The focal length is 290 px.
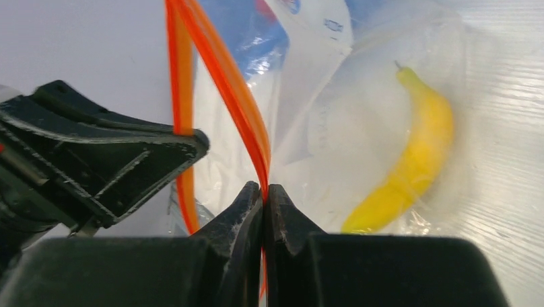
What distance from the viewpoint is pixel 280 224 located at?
0.09 meters

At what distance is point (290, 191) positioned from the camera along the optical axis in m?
0.38

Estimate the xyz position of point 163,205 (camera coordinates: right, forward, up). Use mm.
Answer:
(-277, 735, -132)

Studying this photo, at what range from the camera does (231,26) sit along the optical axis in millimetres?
392

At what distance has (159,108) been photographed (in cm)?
63.5

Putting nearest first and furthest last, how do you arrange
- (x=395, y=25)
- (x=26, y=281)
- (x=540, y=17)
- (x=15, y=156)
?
(x=26, y=281), (x=15, y=156), (x=540, y=17), (x=395, y=25)

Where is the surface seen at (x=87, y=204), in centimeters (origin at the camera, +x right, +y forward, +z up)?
(-12.3, 19.0, -3.4)

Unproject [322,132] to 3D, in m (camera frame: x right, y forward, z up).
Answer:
(0.064, 0.374, 0.027)

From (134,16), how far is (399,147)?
528 mm

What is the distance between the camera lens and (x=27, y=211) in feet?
0.67

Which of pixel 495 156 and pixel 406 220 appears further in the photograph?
pixel 406 220

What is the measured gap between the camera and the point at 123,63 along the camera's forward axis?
1.847ft

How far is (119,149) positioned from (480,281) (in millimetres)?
195

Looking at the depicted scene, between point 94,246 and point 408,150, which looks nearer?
point 94,246

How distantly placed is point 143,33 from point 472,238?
61.7 centimetres

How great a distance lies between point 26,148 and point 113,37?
451 millimetres

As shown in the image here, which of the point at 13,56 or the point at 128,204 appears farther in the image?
the point at 13,56

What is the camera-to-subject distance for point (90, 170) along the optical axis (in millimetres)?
190

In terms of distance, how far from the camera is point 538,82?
0.23m

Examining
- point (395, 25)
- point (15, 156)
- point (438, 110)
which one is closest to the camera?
point (15, 156)

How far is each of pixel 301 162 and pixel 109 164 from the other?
0.794ft

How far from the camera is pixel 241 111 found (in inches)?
4.89

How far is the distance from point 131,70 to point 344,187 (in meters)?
0.48
